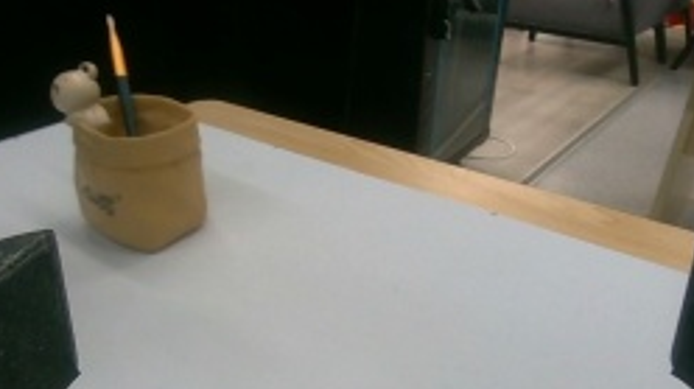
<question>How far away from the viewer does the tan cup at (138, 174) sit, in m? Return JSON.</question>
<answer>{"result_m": 0.351}</answer>
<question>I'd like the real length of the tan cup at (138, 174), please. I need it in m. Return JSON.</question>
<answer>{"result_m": 0.104}</answer>
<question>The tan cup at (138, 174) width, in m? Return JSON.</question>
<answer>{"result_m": 0.074}</answer>
